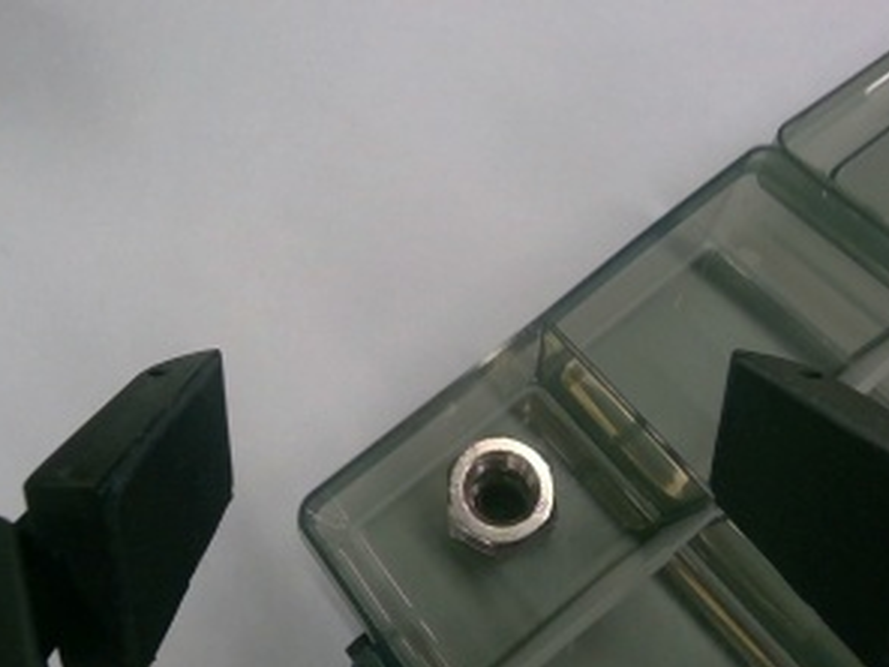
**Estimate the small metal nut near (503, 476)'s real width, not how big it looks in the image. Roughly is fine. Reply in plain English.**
From the image, the width of the small metal nut near (503, 476) is estimated at 1 in.

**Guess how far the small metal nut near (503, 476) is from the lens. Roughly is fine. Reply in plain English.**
The estimated depth of the small metal nut near (503, 476) from the camera is 6 in.

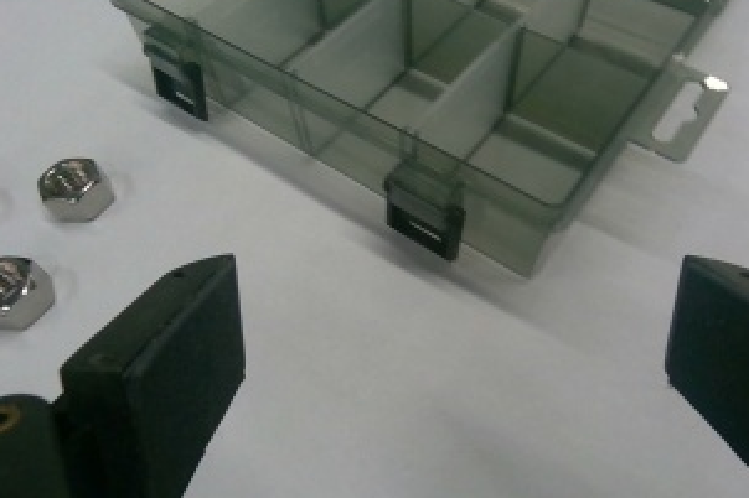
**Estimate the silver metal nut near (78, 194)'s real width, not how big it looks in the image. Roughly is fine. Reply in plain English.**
From the image, the width of the silver metal nut near (78, 194) is estimated at 1 in.

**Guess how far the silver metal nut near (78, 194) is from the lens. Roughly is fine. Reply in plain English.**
The estimated depth of the silver metal nut near (78, 194) from the camera is 7 in.

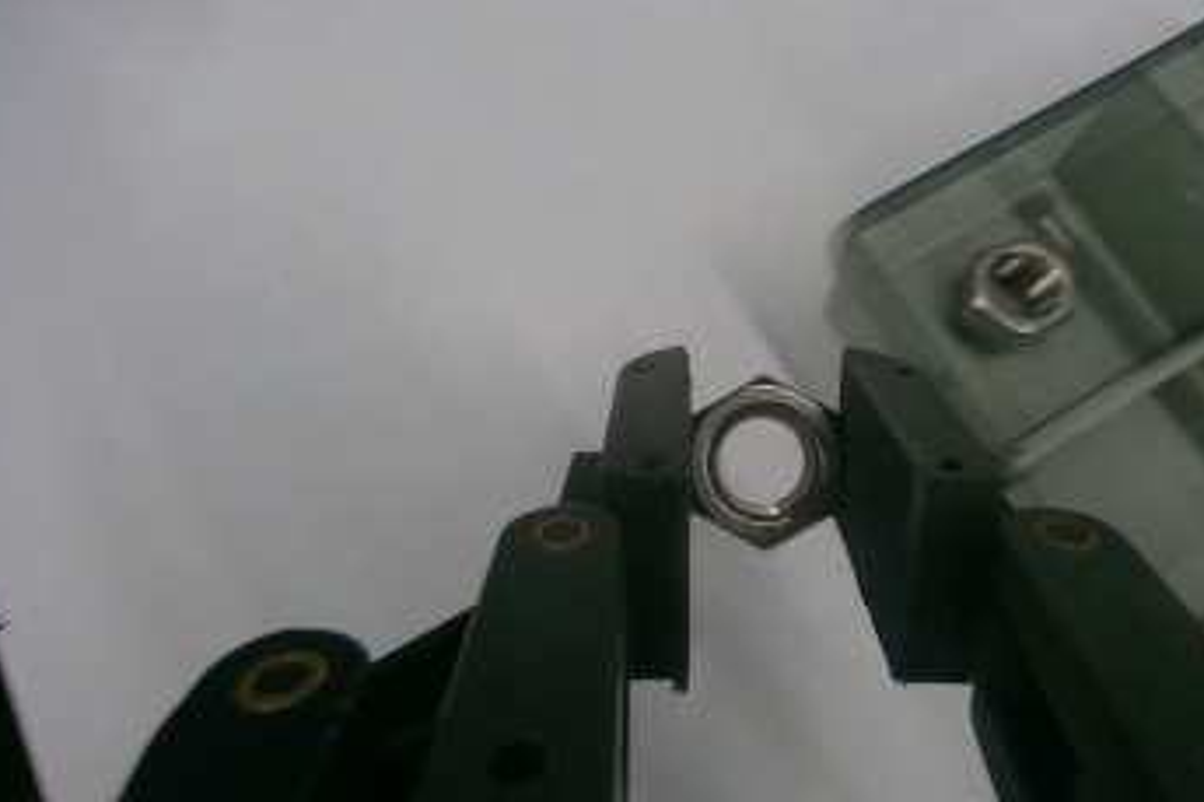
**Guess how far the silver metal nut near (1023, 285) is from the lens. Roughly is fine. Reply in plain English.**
The estimated depth of the silver metal nut near (1023, 285) from the camera is 6 in.

